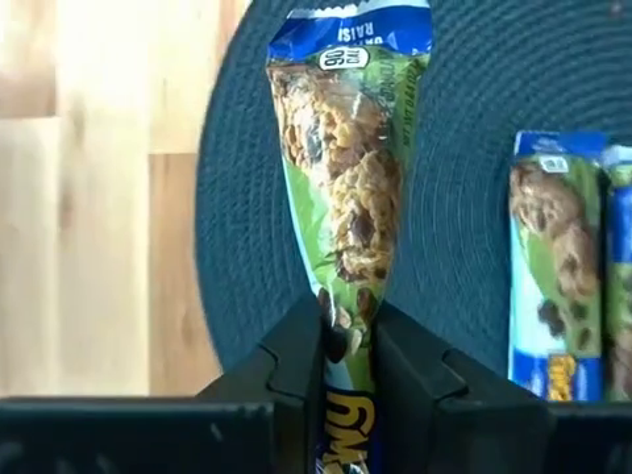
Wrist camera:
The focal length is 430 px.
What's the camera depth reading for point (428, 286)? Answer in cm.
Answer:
18.4
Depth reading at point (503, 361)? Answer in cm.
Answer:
18.2
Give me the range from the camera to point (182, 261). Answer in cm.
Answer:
19.4
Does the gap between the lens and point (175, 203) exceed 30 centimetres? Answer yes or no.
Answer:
No
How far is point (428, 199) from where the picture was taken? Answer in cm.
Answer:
18.5
